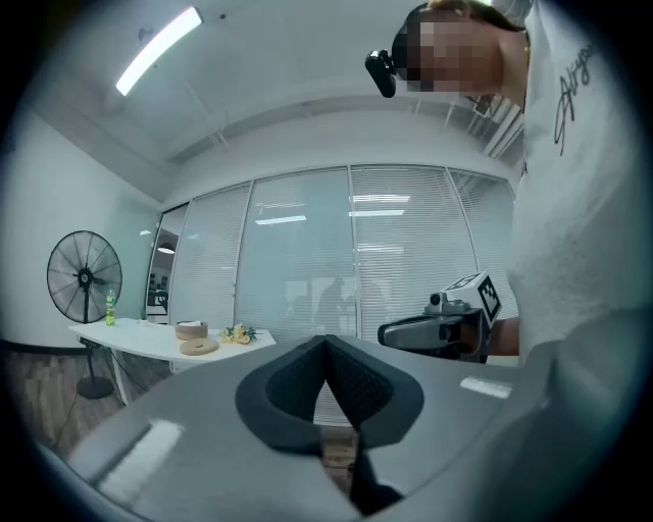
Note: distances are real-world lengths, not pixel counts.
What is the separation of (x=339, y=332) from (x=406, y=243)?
898mm

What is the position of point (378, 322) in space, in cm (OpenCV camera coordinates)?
(37.8, 47.2, 106.6)

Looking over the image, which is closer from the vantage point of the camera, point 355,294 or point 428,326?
point 428,326

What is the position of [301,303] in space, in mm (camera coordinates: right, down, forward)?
(-203, 349, 1183)

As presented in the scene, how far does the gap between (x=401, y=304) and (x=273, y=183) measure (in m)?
1.717

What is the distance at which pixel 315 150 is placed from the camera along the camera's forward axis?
1.574 m

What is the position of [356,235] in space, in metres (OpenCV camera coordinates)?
(0.245, -0.204, 1.257)

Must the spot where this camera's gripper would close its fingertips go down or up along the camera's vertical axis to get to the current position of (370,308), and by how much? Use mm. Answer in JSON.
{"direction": "down", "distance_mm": 316}

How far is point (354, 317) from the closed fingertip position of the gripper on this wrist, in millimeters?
1082

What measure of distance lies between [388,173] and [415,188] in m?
0.312

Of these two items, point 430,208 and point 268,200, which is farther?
point 268,200

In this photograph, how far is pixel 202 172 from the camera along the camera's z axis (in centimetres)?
184.6

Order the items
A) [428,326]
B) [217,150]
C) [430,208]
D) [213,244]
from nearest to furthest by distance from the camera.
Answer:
[428,326] → [430,208] → [213,244] → [217,150]

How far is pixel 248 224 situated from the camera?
4.749 feet

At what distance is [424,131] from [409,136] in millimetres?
322

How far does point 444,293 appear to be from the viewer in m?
0.204

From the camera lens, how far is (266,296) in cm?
123.6

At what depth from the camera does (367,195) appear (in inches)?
53.05

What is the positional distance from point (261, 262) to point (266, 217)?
45.6 cm

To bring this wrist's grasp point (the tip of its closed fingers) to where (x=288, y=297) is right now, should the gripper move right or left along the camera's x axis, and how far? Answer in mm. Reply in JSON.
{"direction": "left", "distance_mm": 324}

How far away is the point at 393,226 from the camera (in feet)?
4.060

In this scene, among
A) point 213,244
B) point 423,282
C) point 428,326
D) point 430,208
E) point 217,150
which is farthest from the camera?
point 217,150

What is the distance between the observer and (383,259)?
3.872 ft

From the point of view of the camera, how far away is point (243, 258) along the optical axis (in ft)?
4.452

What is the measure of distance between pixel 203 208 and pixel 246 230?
941mm

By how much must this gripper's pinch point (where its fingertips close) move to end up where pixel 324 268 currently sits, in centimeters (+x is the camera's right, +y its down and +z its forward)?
(-2.6, 2.1, 111.6)

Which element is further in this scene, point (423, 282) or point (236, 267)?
point (236, 267)
